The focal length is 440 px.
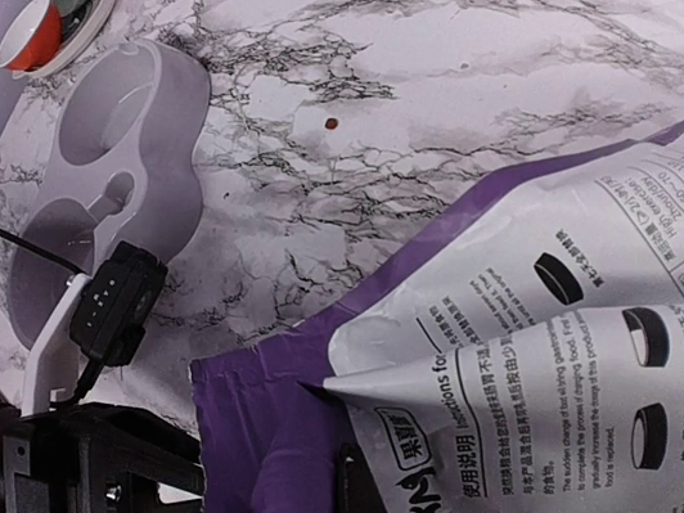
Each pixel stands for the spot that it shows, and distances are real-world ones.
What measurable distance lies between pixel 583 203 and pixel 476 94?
0.653ft

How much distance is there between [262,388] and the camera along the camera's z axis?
13.8 cm

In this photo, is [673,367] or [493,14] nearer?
[673,367]

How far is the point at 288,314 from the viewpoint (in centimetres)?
28.5

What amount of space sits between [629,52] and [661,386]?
0.928ft

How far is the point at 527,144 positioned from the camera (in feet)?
0.866

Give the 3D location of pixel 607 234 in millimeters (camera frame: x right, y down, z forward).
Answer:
(73, -5, 108)

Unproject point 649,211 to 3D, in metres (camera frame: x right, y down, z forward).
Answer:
(0.085, -0.012, 0.102)

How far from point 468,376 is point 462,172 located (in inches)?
7.87

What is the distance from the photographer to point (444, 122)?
0.285 meters

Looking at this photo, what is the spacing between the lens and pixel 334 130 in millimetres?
309

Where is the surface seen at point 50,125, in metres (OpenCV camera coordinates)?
(-0.351, -0.156, 0.438)

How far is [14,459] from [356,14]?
0.371 m

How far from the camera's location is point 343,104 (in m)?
0.313

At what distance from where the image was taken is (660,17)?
25.0 cm

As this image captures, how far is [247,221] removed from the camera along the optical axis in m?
0.313

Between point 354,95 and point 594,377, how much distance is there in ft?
0.892

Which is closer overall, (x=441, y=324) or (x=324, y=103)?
(x=441, y=324)

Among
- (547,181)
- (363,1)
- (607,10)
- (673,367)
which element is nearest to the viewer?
(673,367)

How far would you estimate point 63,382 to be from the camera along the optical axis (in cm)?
16.3

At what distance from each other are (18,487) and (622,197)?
0.215 metres

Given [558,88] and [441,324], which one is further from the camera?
[558,88]

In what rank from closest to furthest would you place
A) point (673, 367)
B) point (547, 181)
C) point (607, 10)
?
point (673, 367), point (547, 181), point (607, 10)
